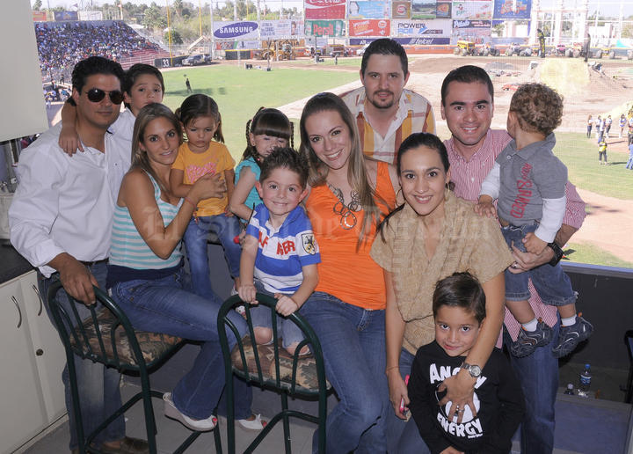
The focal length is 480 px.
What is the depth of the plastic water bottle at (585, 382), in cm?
281.2
